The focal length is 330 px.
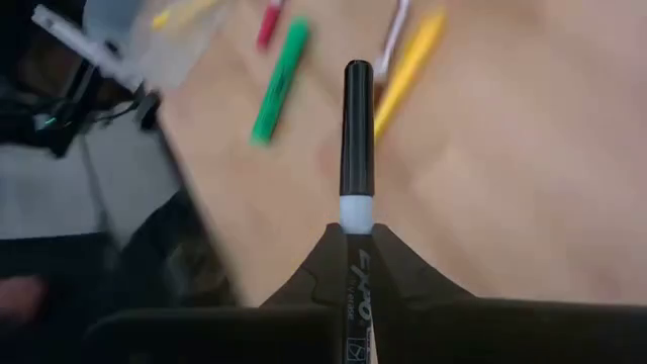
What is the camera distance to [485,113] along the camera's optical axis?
21.3 centimetres

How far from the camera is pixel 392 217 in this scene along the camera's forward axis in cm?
24.4

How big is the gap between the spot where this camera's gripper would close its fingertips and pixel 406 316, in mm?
49

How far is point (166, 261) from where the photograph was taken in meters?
0.327

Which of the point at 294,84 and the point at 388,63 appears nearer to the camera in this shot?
the point at 388,63

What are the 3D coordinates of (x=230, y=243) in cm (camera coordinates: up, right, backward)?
(-6.2, -9.4, -34.2)

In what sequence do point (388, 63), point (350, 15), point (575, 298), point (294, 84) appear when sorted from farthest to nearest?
point (294, 84) → point (350, 15) → point (388, 63) → point (575, 298)

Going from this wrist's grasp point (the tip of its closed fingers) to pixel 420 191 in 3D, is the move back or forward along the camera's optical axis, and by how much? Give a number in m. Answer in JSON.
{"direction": "forward", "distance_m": 0.125}

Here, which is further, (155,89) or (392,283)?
(155,89)

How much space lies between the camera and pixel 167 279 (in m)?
0.318

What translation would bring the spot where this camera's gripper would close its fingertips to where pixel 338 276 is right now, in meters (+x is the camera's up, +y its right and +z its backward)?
(-0.001, -0.007, 0.040)

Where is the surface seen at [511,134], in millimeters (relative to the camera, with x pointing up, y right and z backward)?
(31, 119, -204)

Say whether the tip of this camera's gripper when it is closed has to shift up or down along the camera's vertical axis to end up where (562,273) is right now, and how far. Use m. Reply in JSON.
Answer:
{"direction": "down", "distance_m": 0.032}

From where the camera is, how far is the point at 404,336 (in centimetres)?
6.2

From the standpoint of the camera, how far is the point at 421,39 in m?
0.232

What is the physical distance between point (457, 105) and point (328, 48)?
0.421 ft

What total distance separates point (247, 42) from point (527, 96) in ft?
0.899

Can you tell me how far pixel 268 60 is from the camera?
1.088 feet

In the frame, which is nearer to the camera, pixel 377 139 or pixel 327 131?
pixel 377 139

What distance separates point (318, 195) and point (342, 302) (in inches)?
8.79

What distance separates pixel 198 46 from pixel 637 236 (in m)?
0.435

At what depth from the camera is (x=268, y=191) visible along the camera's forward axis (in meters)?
0.317

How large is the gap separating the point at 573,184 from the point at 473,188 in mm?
53

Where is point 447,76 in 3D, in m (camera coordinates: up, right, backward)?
(0.076, 0.089, -0.229)

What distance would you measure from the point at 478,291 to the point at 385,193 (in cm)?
9.0

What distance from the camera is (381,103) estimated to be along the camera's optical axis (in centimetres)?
24.7

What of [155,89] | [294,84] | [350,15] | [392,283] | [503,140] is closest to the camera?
[392,283]
